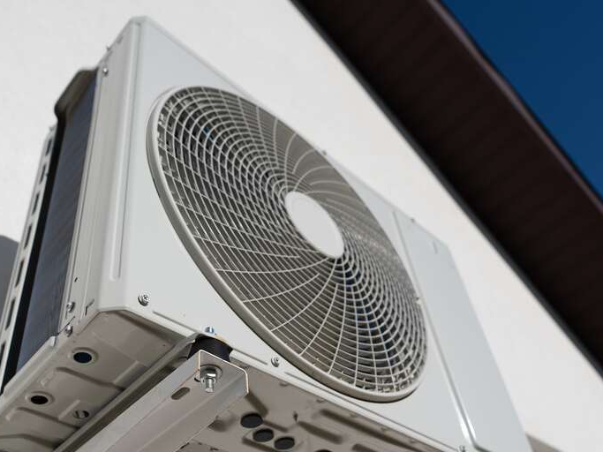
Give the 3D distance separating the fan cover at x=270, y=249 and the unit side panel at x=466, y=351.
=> 0.440 m
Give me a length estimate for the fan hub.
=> 0.094 m
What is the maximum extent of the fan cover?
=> 0.411 m
